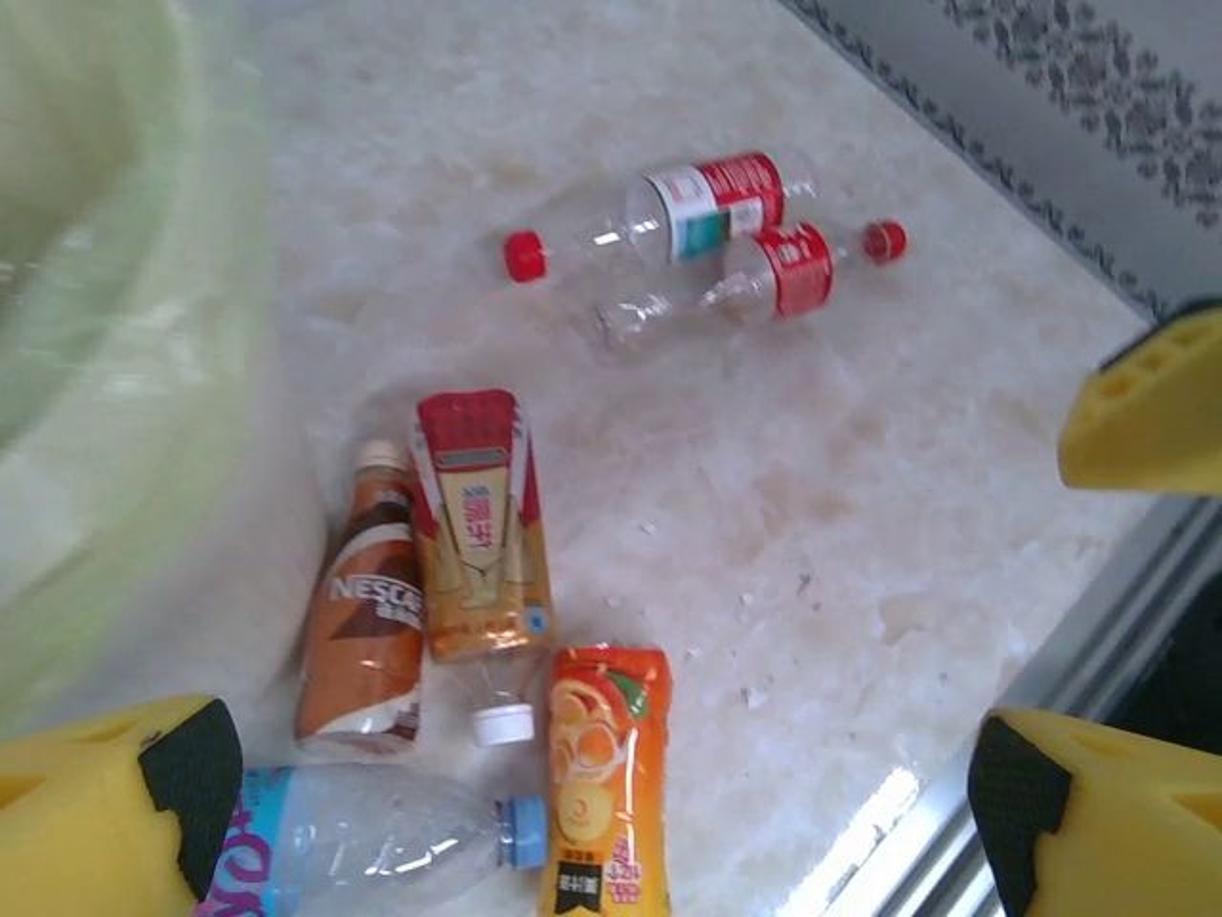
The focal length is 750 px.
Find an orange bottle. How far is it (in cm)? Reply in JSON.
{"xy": [367, 621], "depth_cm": 35.4}
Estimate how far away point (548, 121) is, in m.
0.578
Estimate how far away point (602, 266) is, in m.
0.531
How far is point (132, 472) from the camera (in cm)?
15.3
